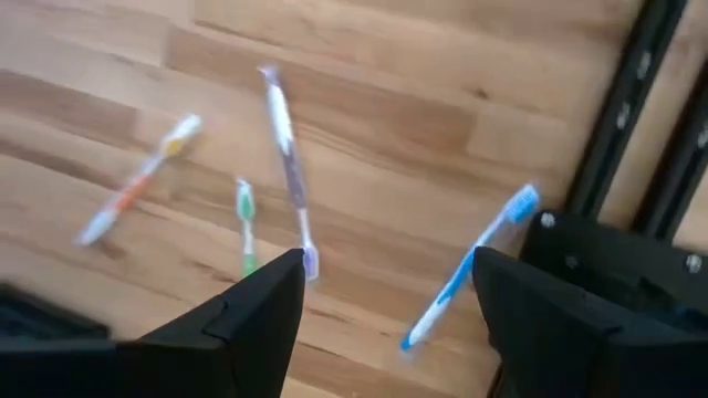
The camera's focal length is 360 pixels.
Question: Going 30 centimeters along the direction the fingers point: short of the green toothbrush at pixel (x=245, y=191) still? Yes or no?
Answer: no

Question: Say whether the arm needs to shift left or right to align with the green toothbrush at pixel (x=245, y=191).
Answer: left

